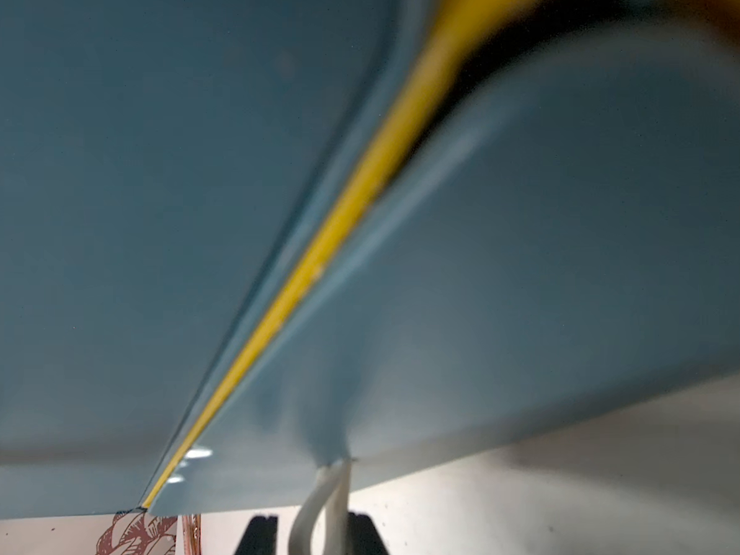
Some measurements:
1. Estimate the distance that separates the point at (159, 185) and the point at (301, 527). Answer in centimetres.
Around 9.0cm, point to point.
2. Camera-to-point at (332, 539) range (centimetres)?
I'd estimate 9.7cm.
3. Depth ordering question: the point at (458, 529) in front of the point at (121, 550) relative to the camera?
Yes.
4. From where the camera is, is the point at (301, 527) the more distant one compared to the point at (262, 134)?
Yes.
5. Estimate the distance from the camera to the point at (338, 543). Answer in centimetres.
Estimated at 9.7cm.
